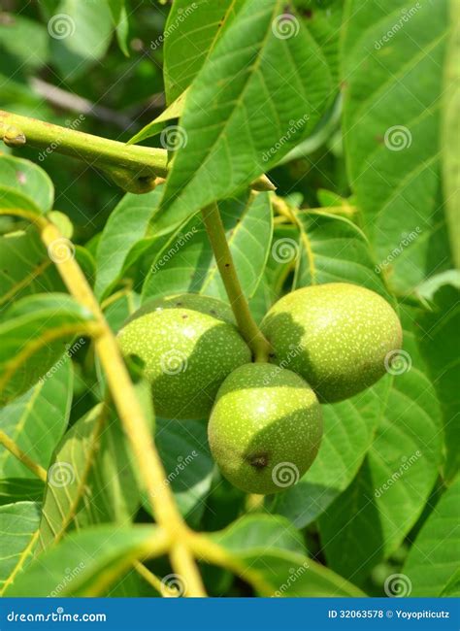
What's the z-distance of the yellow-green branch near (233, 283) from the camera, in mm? Roughly 455 mm from the viewpoint.
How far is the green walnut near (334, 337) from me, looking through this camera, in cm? 46.4 cm, roughly.
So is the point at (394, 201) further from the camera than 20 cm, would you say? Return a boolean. True
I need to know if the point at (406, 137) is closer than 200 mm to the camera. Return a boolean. False
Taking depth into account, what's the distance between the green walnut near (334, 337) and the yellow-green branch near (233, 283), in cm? ~4.0 cm
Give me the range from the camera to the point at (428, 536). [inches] I'd estimate 19.6 in.
